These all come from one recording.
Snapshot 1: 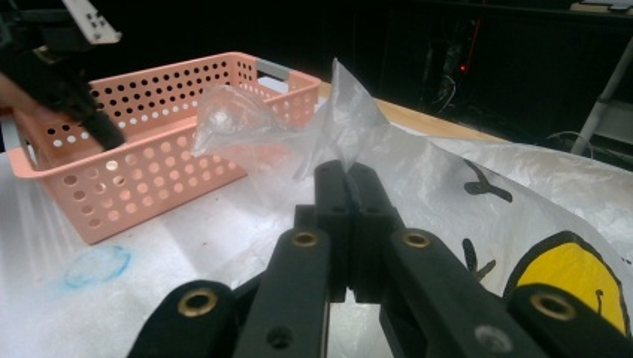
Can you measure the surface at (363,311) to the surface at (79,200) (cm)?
approximately 23.6cm
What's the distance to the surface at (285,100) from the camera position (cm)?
approximately 35.5cm
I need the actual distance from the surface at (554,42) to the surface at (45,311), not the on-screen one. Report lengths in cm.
approximately 180.4cm
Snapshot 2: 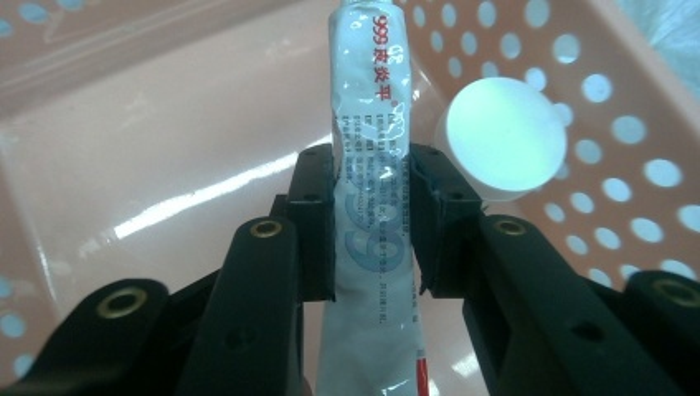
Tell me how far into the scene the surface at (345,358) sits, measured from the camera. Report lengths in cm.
approximately 9.0cm
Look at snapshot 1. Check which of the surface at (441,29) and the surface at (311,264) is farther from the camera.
the surface at (441,29)
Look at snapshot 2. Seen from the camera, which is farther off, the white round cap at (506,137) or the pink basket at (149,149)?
the pink basket
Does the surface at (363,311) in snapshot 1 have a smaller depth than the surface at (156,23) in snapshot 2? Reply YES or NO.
NO
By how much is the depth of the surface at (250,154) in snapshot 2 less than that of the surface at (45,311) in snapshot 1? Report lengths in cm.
6.9cm
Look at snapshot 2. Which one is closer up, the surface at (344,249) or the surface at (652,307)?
the surface at (652,307)
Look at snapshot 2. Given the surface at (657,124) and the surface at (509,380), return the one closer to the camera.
the surface at (509,380)
